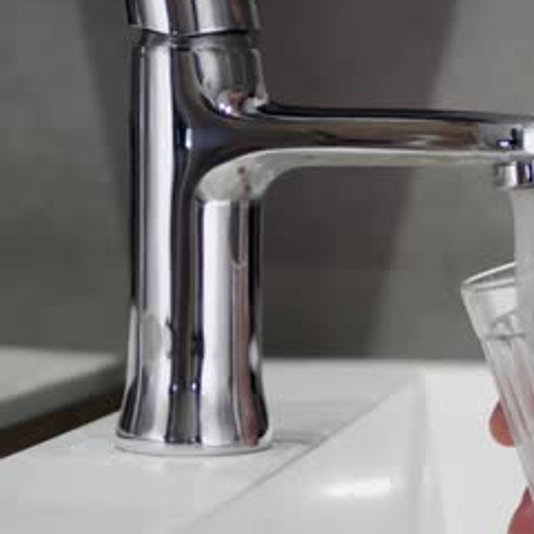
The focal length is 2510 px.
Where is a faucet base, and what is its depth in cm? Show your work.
Pixel: (185, 446)
Edges: (116, 446), (267, 448)
Size in the image = √((267 − 116)² + (448 − 446)²) = 151 px
Actual size ≈ 4.9 cm
Depth = focal length × actual size / size in the image = 2510 × 4.9 / 151 = 81.5 cm
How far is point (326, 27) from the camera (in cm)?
133.0
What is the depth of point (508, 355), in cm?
73.1
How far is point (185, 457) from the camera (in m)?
0.812
